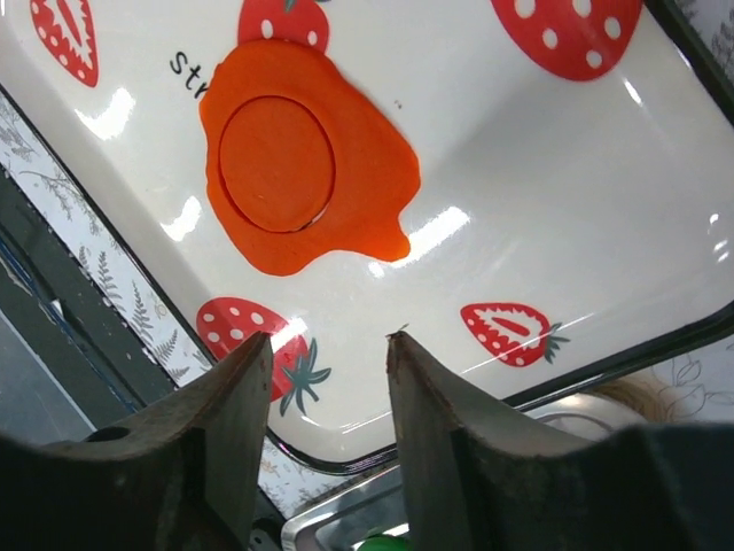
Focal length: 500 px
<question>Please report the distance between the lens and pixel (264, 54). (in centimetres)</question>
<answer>22</answer>
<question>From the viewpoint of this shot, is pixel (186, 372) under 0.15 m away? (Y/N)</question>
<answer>N</answer>
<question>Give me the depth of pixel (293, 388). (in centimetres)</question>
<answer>29</answer>
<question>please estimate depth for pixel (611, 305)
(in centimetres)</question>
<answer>21</answer>
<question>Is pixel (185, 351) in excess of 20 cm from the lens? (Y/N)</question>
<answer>Y</answer>
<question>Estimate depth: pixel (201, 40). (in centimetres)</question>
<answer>23</answer>
